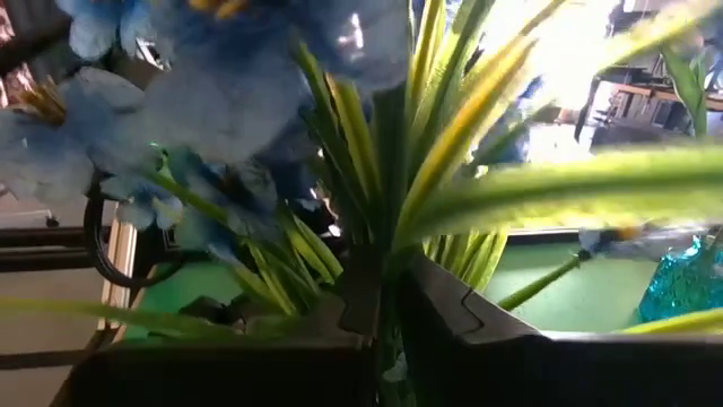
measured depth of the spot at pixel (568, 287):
48.2 cm
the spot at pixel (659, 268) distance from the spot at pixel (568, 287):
10.2 cm
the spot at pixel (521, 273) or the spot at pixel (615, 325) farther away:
the spot at pixel (521, 273)
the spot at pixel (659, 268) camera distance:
41.1 cm
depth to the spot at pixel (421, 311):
7.2 cm
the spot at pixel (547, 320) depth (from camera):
42.3 cm
